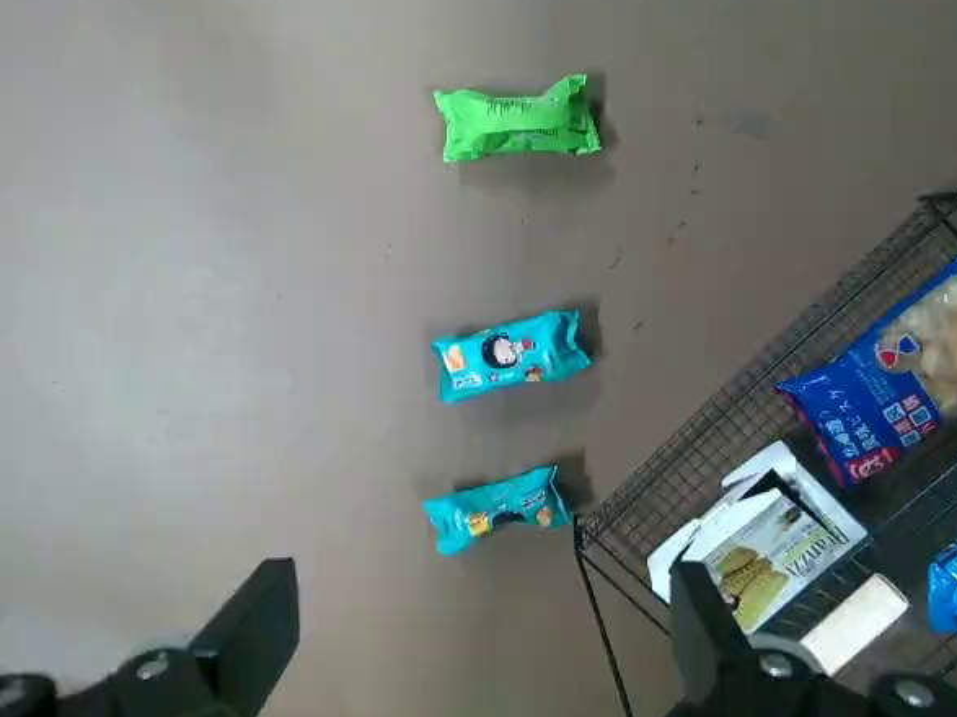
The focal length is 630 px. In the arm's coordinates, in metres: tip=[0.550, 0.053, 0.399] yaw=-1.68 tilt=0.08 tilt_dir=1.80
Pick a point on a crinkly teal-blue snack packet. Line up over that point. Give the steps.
Crinkly teal-blue snack packet: at (538, 349)
Spot straight below the gripper: (547, 350)
Gap right in the image: about -0.006 m
Gap up in the image: about 0.001 m
Image right, in the arm's axes = (cos(yaw), sin(yaw)) = (cos(-1.68), sin(-1.68)) = (-0.109, -0.994)
Image up, in the arm's axes = (-sin(yaw), cos(yaw)) = (0.994, -0.109)
Move = gap right * image right + gap up * image up = -0.006 * (-0.109, -0.994) + 0.001 * (0.994, -0.109) = (0.002, 0.006) m
New position = tip + move = (0.550, 0.053) + (0.002, 0.006) = (0.552, 0.059) m
Distance to move = sqrt(0.002^2 + 0.006^2) = 0.006 m
Lined up to begin with (within 0.02 m)? 0.006 < 0.02, so yes
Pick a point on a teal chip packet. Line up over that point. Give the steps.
Teal chip packet: at (468, 514)
Spot straight below the gripper: (547, 350)
Gap right in the image: about -0.065 m
Gap up in the image: about -0.138 m
Image right, in the arm's axes = (cos(yaw), sin(yaw)) = (cos(-1.68), sin(-1.68)) = (-0.109, -0.994)
Image up, in the arm's axes = (-sin(yaw), cos(yaw)) = (0.994, -0.109)
Move = gap right * image right + gap up * image up = -0.065 * (-0.109, -0.994) + (-0.138) * (0.994, -0.109) = (-0.130, 0.080) m
New position = tip + move = (0.550, 0.053) + (-0.130, 0.080) = (0.420, 0.133) m
Distance to move = sqrt((-0.130)^2 + 0.080^2) = 0.153 m
Lined up to begin with (within 0.02 m)? 0.153 >= 0.02, so no
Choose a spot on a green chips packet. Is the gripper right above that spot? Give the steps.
Green chips packet: at (551, 121)
Spot straight below the gripper: (547, 350)
Gap right in the image: about 0.005 m
Gap up in the image: about 0.175 m
Image right, in the arm's axes = (cos(yaw), sin(yaw)) = (cos(-1.68), sin(-1.68)) = (-0.109, -0.994)
Image up, in the arm's axes = (-sin(yaw), cos(yaw)) = (0.994, -0.109)
Move = gap right * image right + gap up * image up = 0.005 * (-0.109, -0.994) + 0.175 * (0.994, -0.109) = (0.173, -0.024) m
New position = tip + move = (0.550, 0.053) + (0.173, -0.024) = (0.723, 0.029) m
Distance to move = sqrt(0.173^2 + (-0.024)^2) = 0.175 m
Lined up (within 0.02 m)? 0.175 >= 0.02, so no
